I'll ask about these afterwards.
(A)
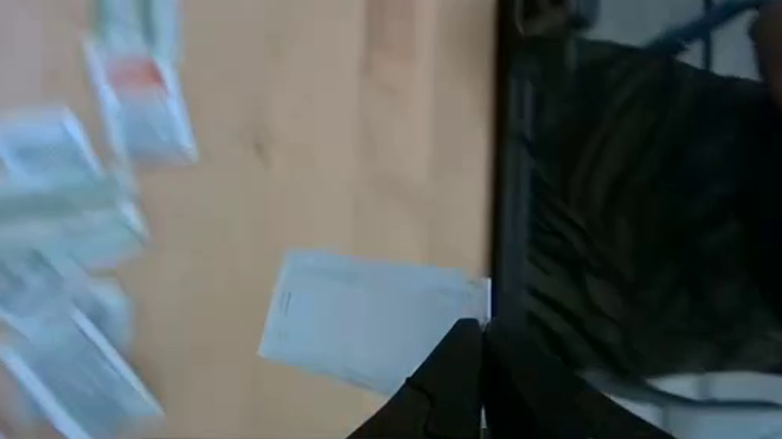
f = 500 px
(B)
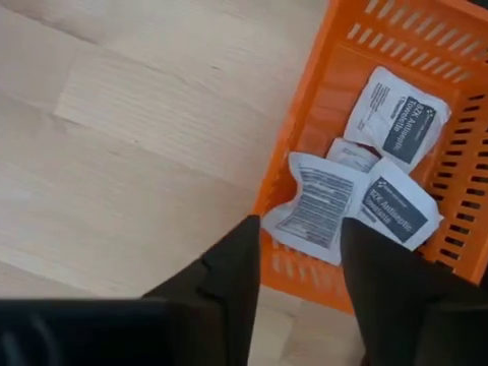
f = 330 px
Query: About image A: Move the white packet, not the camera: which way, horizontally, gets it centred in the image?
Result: right
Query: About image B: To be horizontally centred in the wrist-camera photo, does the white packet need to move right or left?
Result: left
